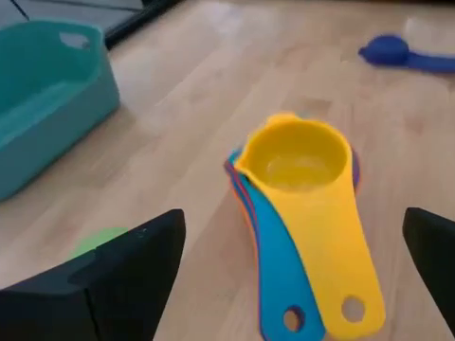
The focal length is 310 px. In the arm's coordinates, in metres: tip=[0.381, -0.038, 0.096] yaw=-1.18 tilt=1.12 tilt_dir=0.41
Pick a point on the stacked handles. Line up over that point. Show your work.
Stacked handles: at (317, 283)
Going straight down, the gripper lands at: (293, 287)
Offset right in the picture ≈ 0.011 m
Offset up in the picture ≈ 0.001 m
Picture right, in the arm's axes = (cos(yaw), sin(yaw)) = (cos(-1.18), sin(-1.18)) = (0.381, -0.925)
Picture up, in the arm's axes = (-sin(yaw), cos(yaw)) = (0.925, 0.381)
Move = offset right * picture right + offset up * picture up = 0.011 * (0.381, -0.925) + 0.001 * (0.925, 0.381) = (0.005, -0.010) m
Target = tip + move = (0.381, -0.038) + (0.005, -0.010) = (0.386, -0.048) m
Distance to move = sqrt(0.005^2 + (-0.010)^2) = 0.011 m
Lined up to begin with (within 0.02 m)? 0.011 < 0.02, so yes
